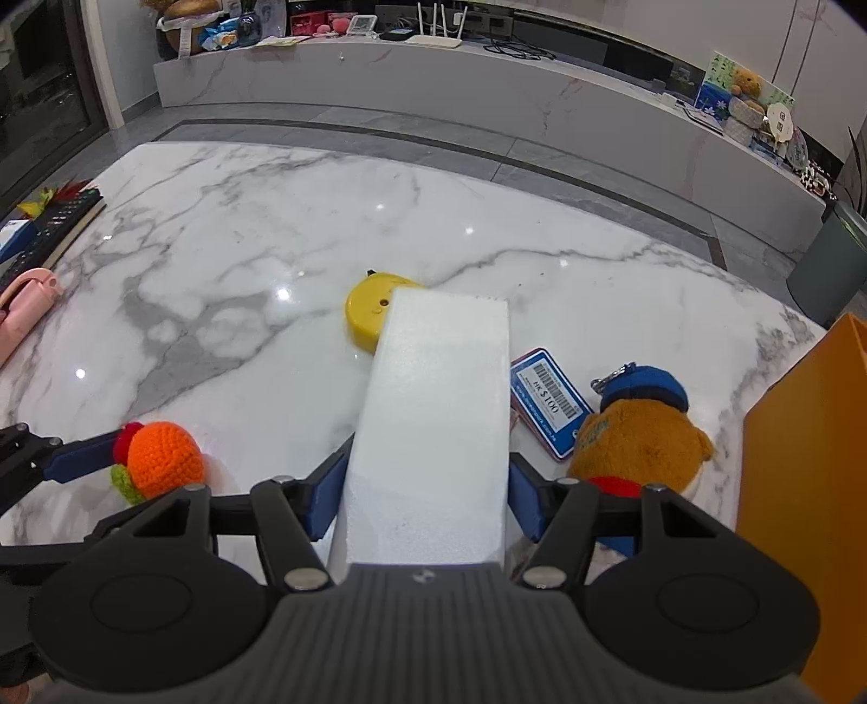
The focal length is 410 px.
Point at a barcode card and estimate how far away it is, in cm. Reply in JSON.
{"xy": [550, 403], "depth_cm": 21.1}
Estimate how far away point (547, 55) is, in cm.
117.4
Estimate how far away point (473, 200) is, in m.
0.328
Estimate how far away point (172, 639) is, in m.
0.038
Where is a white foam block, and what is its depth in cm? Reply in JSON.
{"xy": [439, 412], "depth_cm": 13.0}
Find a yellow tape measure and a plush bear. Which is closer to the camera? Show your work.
Yellow tape measure: pixel (369, 313), depth ≈ 22.3 cm
Plush bear: pixel (633, 439), depth ≈ 14.9 cm
Compare the depths: 14.9 < 22.3
Answer: plush bear
